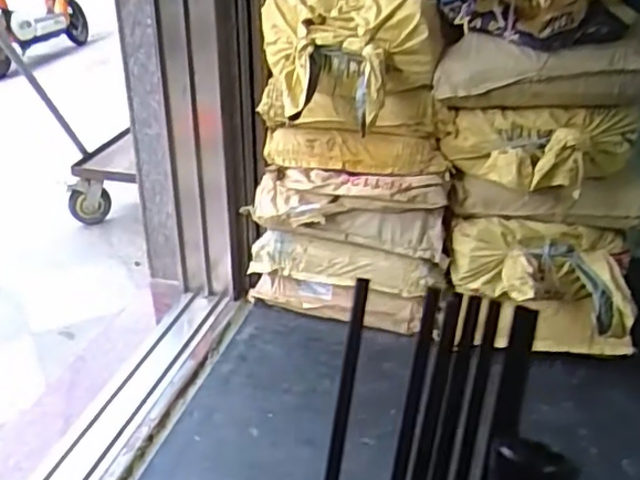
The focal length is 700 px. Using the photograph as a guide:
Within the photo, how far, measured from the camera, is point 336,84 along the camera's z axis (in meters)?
1.477

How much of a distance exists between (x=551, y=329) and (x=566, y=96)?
53.7 cm

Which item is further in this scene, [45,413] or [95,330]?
[95,330]

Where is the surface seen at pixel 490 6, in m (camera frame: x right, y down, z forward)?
(0.311, -0.429, 1.297)

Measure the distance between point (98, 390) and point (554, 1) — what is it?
46.78 inches

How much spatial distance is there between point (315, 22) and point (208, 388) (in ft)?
2.760

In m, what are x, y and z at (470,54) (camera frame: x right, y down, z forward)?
(0.295, -0.365, 1.391)

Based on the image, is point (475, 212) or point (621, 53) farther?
point (475, 212)

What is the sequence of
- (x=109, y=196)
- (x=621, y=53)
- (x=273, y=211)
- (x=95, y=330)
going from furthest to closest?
1. (x=109, y=196)
2. (x=95, y=330)
3. (x=273, y=211)
4. (x=621, y=53)

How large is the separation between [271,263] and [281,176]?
0.762 feet

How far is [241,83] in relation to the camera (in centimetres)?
165.2

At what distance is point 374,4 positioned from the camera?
137.5 centimetres

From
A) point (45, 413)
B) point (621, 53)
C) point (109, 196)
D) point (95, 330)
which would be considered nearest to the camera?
point (621, 53)

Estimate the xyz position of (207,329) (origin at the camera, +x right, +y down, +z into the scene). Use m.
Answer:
(-0.289, 0.228, 1.769)

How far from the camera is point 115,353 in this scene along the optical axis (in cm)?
163.6

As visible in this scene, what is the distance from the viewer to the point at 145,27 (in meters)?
1.617

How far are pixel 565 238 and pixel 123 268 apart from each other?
1.329 m

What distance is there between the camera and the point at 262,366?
165.8cm

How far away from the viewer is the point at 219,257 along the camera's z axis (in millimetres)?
2101

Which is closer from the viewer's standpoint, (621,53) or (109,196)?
(621,53)

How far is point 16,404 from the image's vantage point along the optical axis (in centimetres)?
157.4

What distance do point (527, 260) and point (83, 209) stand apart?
1.676m

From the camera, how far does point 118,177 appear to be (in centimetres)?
238.9
